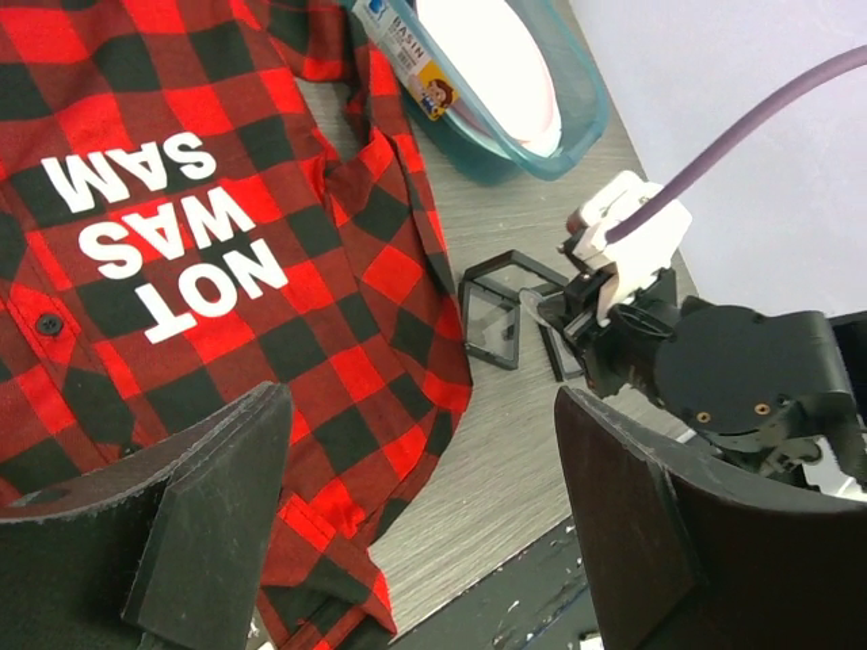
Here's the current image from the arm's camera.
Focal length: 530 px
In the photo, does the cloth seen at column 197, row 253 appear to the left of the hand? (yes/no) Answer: Yes
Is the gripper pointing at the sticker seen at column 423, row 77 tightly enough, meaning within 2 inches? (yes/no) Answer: No
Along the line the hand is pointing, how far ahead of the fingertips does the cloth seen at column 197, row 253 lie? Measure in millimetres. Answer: Estimated 185 millimetres.
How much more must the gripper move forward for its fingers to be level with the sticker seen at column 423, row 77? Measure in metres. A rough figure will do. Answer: About 0.40 metres, forward only.
